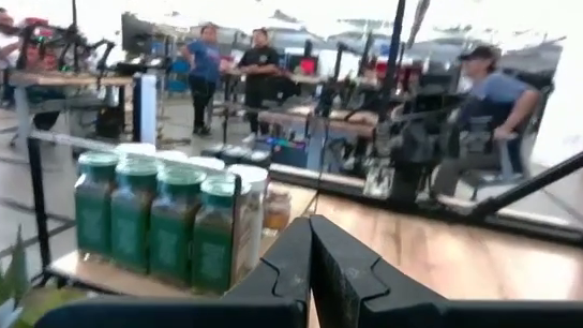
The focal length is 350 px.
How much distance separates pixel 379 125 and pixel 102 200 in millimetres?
440

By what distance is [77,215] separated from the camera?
0.313m

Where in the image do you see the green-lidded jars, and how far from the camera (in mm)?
(159, 221), 294 mm

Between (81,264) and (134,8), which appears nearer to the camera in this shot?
(81,264)

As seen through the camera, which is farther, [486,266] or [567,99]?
[567,99]

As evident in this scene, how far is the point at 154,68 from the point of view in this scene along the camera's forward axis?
348.2 cm

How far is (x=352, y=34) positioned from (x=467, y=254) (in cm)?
339.8

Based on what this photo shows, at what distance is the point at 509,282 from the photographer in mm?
496

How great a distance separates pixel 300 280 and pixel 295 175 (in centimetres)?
80.2

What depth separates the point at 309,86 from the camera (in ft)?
10.419

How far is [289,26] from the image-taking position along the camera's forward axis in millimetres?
3703

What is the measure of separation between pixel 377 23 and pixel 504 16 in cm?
117.8

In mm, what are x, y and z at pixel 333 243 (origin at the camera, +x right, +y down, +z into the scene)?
(10, 19, 83)

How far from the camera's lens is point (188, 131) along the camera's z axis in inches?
144.58

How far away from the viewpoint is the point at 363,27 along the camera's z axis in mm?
3598

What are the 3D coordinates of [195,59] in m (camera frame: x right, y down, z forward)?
(-1.007, -1.094, 3.615)

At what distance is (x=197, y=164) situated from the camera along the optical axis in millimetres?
333

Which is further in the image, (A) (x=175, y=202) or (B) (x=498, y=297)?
(B) (x=498, y=297)
